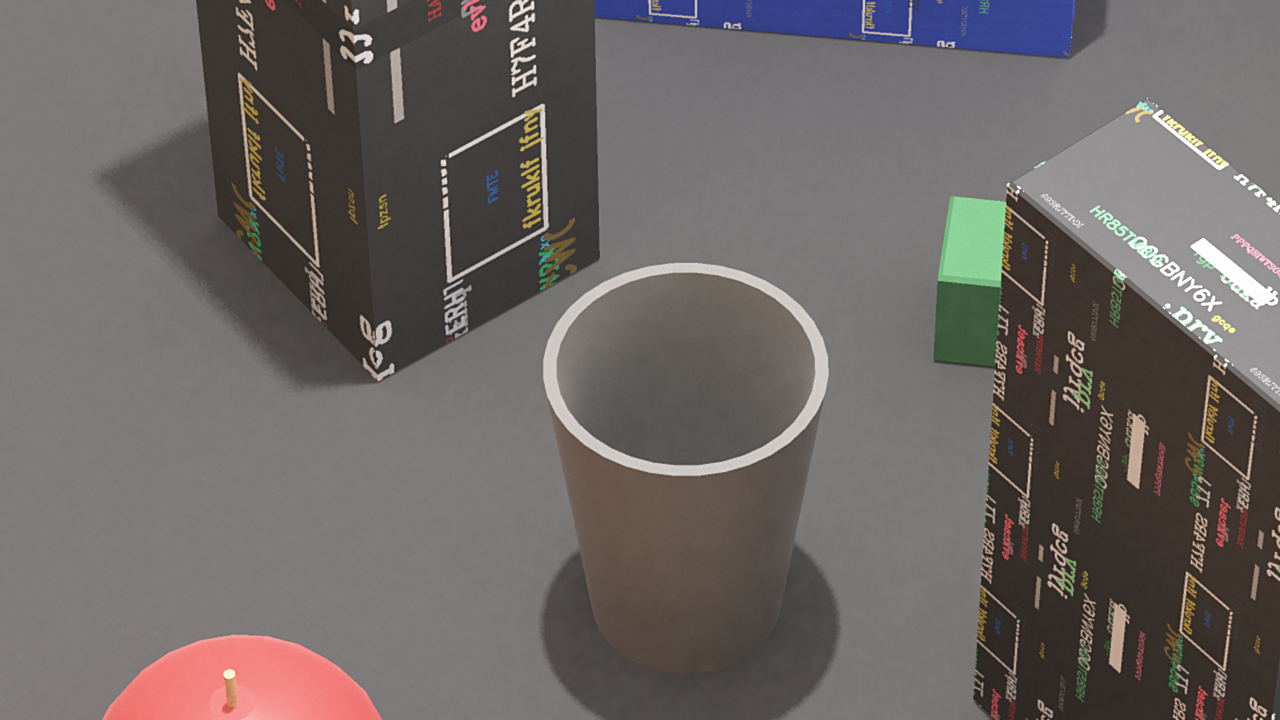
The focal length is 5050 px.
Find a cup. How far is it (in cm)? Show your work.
Position in the image: (685, 402)
Endpoints: (663, 264), (746, 656)
Size in the image = √((746 − 663)² + (656 − 264)²) = 401 px
Physical size ≈ 9.9 cm
Depth = focal length × physical size ÷ size in the image = 5050 × 9.9 ÷ 401 = 124.7 cm
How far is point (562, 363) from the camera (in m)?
1.17
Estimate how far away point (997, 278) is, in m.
1.25
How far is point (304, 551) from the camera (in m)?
1.23
